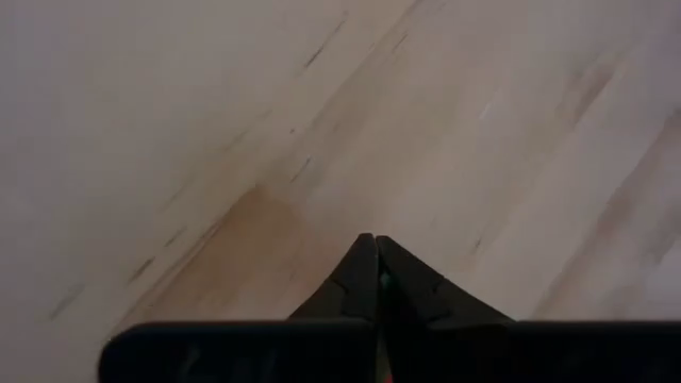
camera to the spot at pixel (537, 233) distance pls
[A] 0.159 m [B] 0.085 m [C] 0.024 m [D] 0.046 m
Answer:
A
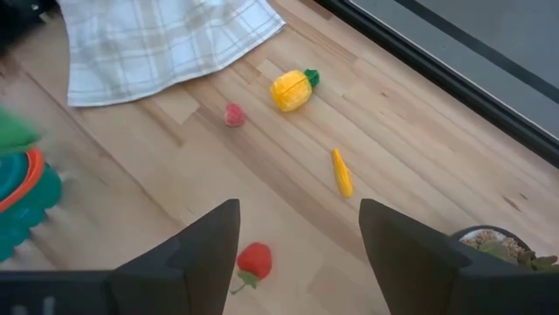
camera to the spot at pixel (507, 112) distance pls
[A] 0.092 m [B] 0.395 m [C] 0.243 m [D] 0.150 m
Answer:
B
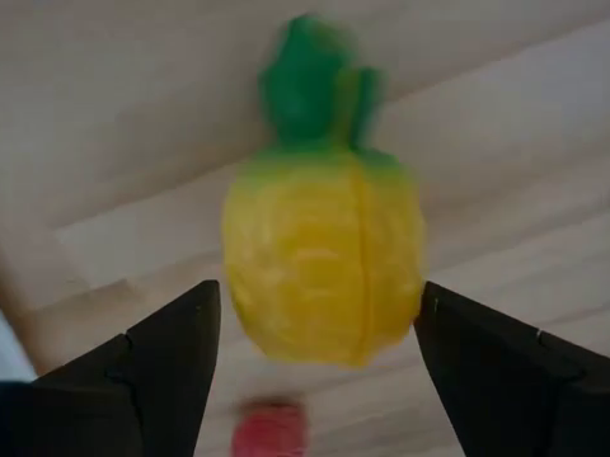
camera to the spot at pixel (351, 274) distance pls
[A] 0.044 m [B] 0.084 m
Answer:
B
